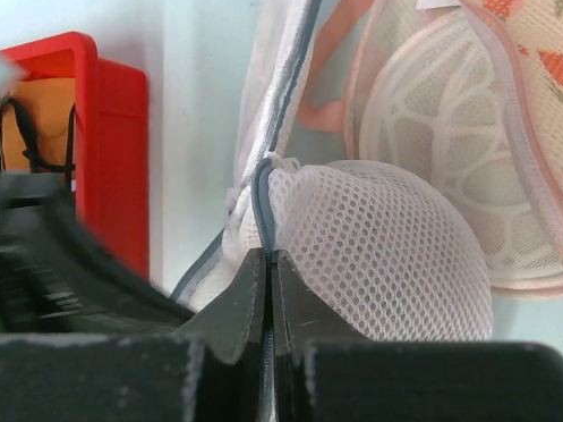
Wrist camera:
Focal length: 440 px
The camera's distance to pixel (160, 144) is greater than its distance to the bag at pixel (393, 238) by 21.6 cm.
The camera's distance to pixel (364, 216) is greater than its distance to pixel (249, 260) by 5.3 cm.
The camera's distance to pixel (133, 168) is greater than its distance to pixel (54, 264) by 22.6 cm.
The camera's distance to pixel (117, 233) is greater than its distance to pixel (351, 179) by 18.7 cm.
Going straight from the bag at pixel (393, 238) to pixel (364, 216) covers 1.7 cm.
